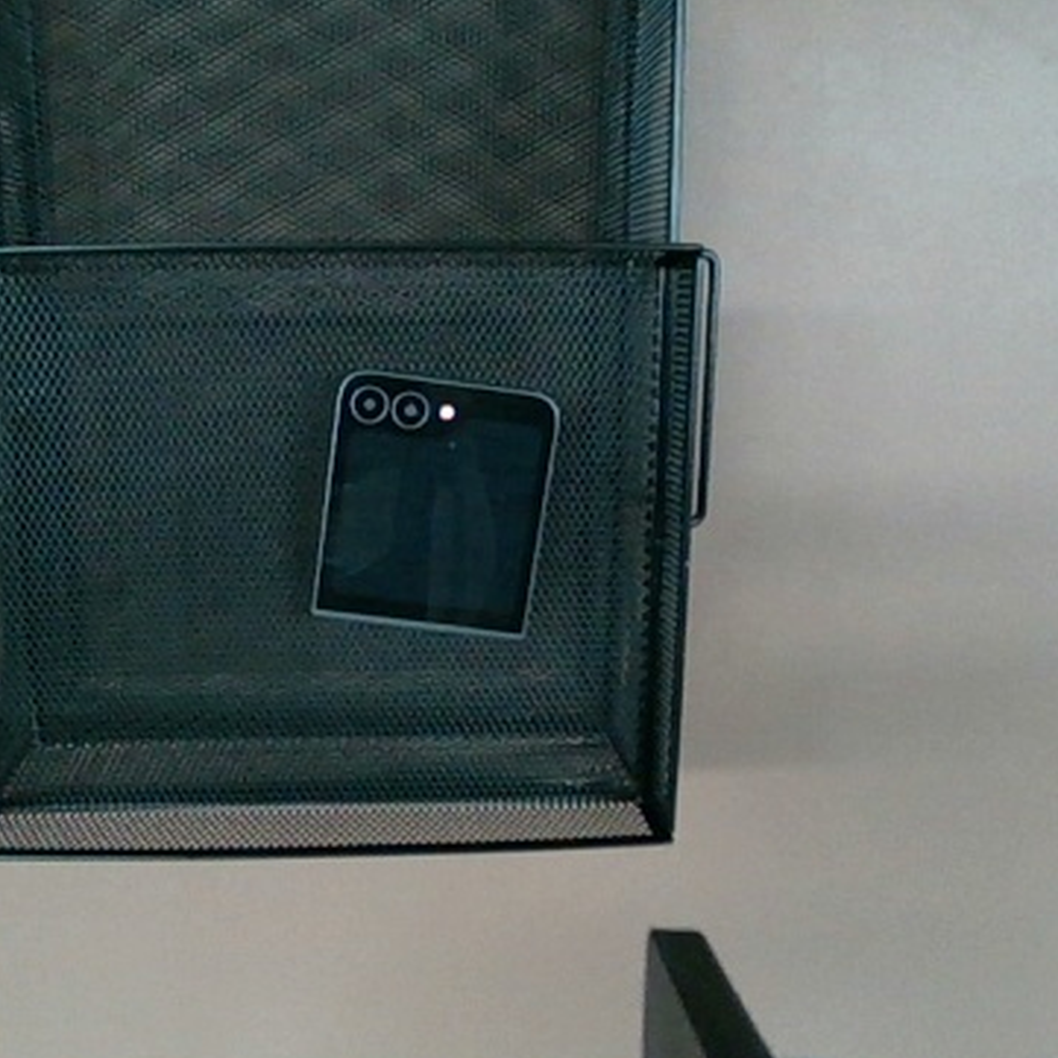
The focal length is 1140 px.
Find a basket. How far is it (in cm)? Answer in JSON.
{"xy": [112, 408], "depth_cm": 49.3}
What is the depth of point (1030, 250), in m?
0.499
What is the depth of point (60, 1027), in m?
0.568
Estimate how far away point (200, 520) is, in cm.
50.2
